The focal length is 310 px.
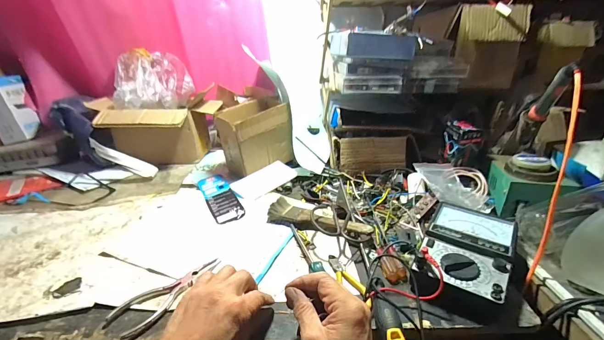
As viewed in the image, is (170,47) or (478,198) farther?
(170,47)

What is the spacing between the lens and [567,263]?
0.399m

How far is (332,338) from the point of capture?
0.289m

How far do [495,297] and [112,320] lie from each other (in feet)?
1.531

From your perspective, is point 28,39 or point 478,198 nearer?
point 478,198

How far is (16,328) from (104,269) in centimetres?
11.1

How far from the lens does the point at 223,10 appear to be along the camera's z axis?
0.824 m

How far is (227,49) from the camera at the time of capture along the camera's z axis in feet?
2.840

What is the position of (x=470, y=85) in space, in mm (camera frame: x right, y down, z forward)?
(366, -183, 669)

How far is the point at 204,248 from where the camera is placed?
0.506 m

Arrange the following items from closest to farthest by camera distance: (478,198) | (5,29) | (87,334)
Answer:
(87,334) < (478,198) < (5,29)

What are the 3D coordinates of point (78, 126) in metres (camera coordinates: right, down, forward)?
(-0.522, -0.102, 0.721)

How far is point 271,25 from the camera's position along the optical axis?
33.56 inches

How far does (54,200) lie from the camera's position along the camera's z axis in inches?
25.82

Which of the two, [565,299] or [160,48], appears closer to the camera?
[565,299]

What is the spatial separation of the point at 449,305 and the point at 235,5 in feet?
2.731

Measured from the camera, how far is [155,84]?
76.3 cm

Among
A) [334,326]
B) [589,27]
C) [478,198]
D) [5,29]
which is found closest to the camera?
[334,326]

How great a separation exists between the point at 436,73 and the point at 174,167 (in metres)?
0.633

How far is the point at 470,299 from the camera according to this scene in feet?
1.341

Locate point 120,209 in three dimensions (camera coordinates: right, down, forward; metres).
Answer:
(-0.370, 0.081, 0.628)

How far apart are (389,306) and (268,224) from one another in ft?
0.858

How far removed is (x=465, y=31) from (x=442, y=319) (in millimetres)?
517
